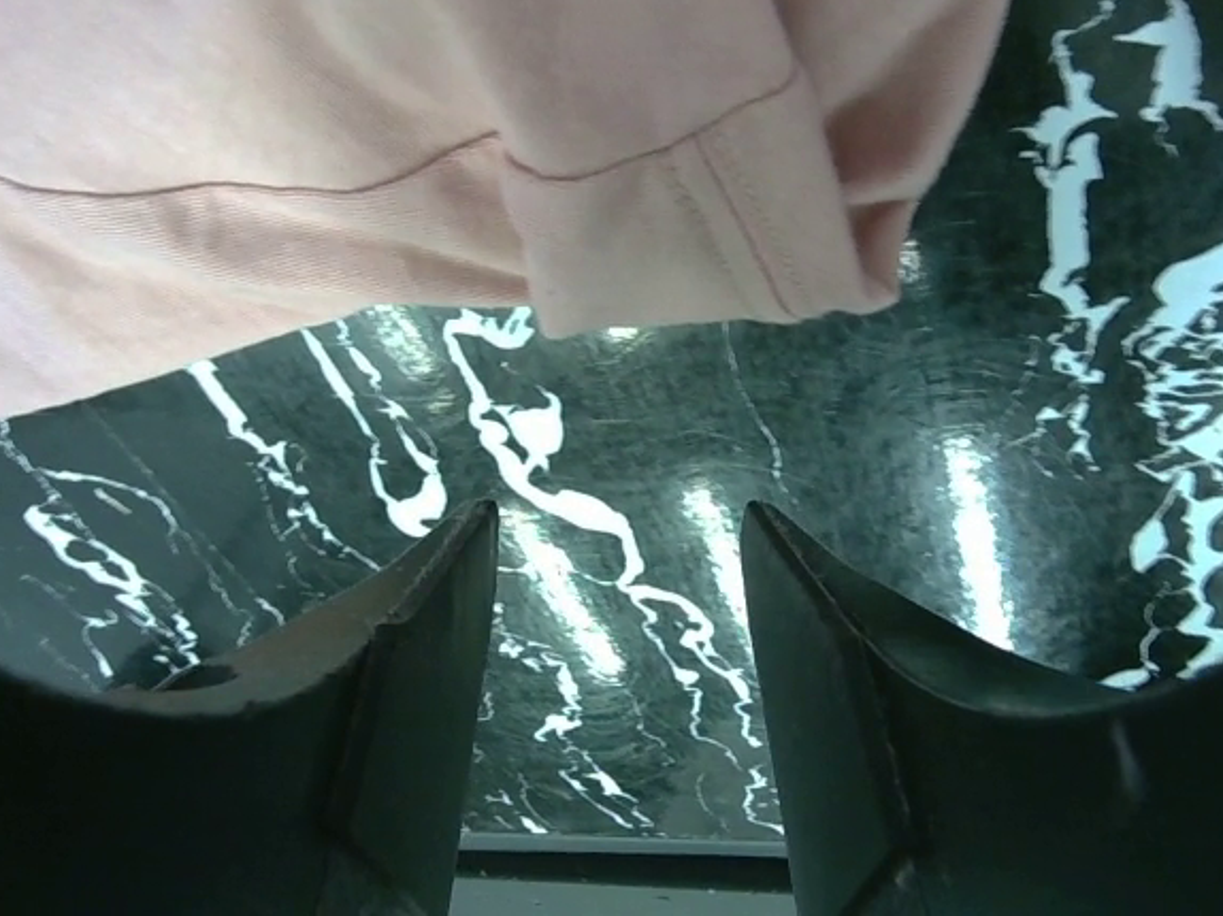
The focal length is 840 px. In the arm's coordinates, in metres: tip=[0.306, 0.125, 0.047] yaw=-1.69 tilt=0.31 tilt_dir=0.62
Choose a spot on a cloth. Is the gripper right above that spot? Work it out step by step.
Cloth: pixel (241, 118)
Where the gripper would land: (656, 394)
Gap right in the picture: about -0.056 m
Gap up in the picture: about 0.067 m
Picture right, in the arm's axes = (cos(yaw), sin(yaw)) = (cos(-1.69), sin(-1.69)) = (-0.119, -0.993)
Picture up, in the arm's axes = (-sin(yaw), cos(yaw)) = (0.993, -0.119)
Move = gap right * picture right + gap up * picture up = -0.056 * (-0.119, -0.993) + 0.067 * (0.993, -0.119) = (0.073, 0.048) m
New position = tip + move = (0.306, 0.125) + (0.073, 0.048) = (0.379, 0.173) m
Length of the move = sqrt(0.073^2 + 0.048^2) = 0.087 m
Lined up (within 0.02 m)? 0.087 >= 0.02, so no
